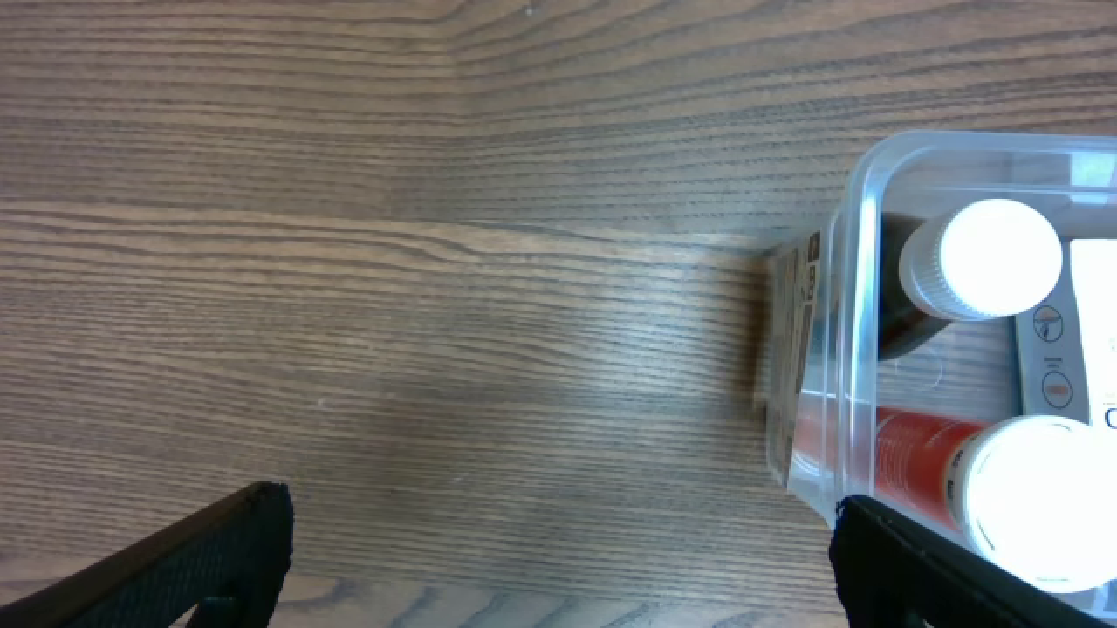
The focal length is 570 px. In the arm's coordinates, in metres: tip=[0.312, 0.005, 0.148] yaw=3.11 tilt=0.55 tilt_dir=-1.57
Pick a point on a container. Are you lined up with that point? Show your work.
Container: at (932, 171)
Going straight down, the gripper lands at: (564, 425)
Gap right in the image ≈ 0.109 m
Gap up in the image ≈ 0.084 m
Image right, in the arm's axes = (cos(yaw), sin(yaw)) = (cos(3.11), sin(3.11)) = (-1.000, 0.032)
Image up, in the arm's axes = (-sin(yaw), cos(yaw)) = (-0.032, -1.000)
Move = gap right × image right + gap up × image up = 0.109 × (-1.000, 0.032) + 0.084 × (-0.032, -1.000) = (-0.112, -0.081) m
New position = tip + move = (0.312, 0.005) + (-0.112, -0.081) = (0.200, -0.076) m
Length of the move = √((-0.112)² + (-0.081)²) = 0.138 m
Lined up (within 0.02 m)? 0.138 ≥ 0.02, so no
